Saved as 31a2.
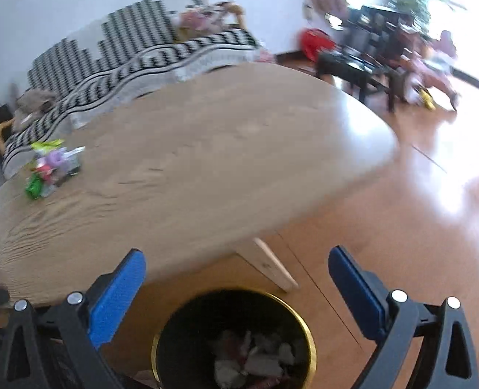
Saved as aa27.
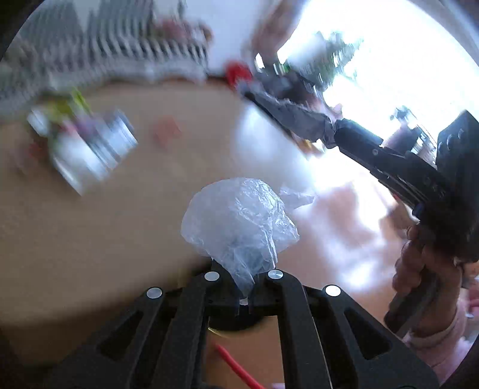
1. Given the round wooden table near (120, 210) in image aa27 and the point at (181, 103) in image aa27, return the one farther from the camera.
point at (181, 103) in image aa27
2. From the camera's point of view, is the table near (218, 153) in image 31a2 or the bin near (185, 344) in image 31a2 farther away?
bin
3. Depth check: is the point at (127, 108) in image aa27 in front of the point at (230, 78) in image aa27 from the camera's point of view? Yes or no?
yes
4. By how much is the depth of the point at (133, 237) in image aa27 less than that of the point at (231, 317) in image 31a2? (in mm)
206
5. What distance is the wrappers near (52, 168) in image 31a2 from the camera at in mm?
328
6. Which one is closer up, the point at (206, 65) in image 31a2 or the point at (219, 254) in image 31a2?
point at (219, 254) in image 31a2
